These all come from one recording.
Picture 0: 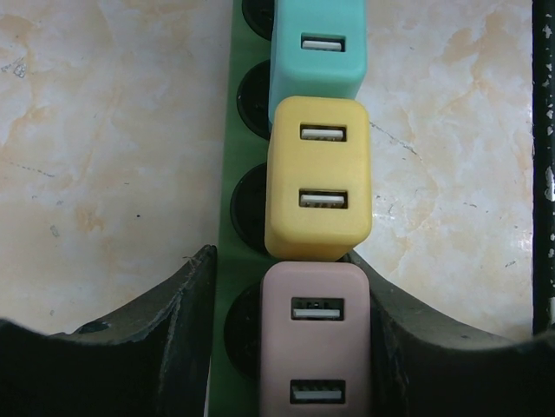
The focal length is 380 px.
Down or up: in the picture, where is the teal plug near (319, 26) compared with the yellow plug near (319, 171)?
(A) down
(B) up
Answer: B
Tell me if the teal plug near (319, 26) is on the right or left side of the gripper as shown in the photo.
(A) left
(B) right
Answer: B
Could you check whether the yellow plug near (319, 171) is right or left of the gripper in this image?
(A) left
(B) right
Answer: B
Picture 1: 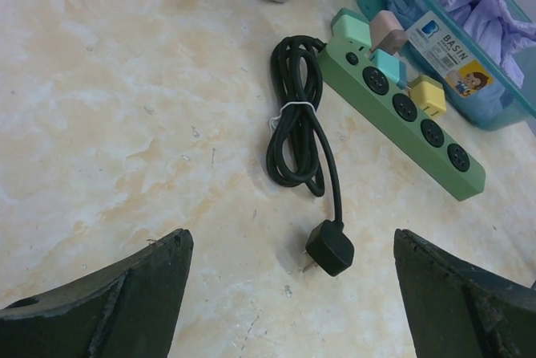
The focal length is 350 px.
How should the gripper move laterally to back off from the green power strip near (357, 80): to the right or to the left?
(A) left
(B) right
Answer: A
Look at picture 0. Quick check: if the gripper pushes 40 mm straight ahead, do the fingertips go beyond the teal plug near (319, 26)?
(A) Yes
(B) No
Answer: A
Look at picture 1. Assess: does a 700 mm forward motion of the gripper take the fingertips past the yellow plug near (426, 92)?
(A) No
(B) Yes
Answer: B
